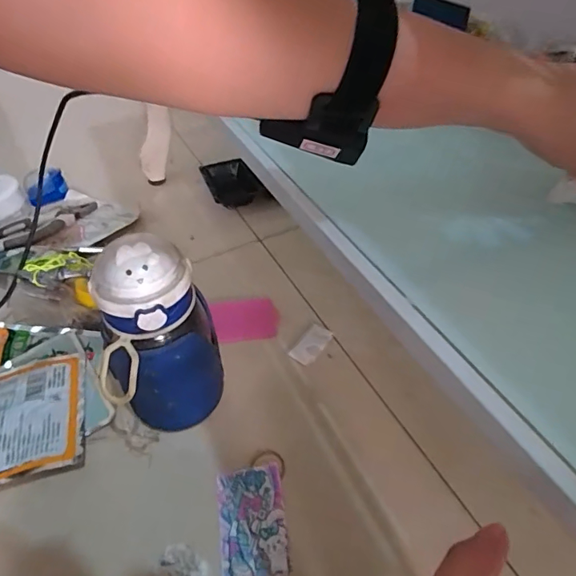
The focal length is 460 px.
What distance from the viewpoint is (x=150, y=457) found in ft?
1.388

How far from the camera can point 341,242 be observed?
31.4 centimetres

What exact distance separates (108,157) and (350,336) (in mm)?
628

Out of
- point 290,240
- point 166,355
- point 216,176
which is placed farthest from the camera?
point 216,176

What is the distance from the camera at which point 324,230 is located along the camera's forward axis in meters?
0.325

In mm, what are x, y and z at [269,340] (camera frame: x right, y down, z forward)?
(-20, 58, 517)

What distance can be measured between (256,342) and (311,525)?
0.199 meters

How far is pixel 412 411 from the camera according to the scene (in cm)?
44.9

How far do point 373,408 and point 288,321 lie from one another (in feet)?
0.463

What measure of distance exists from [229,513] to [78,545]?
0.405 feet

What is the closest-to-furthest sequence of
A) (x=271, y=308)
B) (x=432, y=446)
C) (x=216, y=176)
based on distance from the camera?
(x=432, y=446) → (x=271, y=308) → (x=216, y=176)

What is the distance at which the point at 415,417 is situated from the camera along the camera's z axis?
0.443 meters

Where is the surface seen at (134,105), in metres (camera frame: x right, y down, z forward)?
(-0.286, -0.342, 0.862)

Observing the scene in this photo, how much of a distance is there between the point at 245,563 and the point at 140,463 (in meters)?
0.129

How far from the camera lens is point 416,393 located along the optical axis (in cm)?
46.5

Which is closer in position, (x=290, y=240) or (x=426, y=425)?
(x=426, y=425)

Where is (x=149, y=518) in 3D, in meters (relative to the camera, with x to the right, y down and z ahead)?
(-0.116, 0.194, 0.391)

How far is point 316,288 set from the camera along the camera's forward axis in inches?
22.43

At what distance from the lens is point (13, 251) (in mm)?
582

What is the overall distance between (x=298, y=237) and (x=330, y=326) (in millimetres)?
157

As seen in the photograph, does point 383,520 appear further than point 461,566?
Yes

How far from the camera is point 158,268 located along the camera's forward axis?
0.338m

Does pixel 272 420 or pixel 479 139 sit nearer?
pixel 479 139
